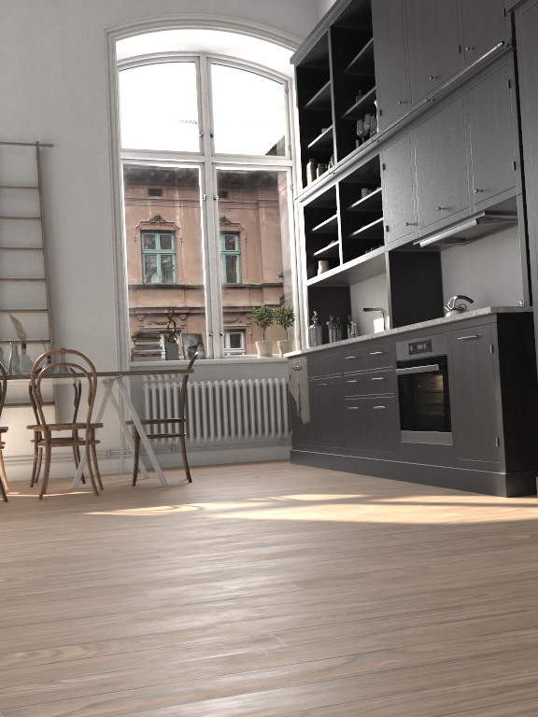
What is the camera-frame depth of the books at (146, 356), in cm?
744.9
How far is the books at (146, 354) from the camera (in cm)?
745.1
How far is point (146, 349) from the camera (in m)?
7.457
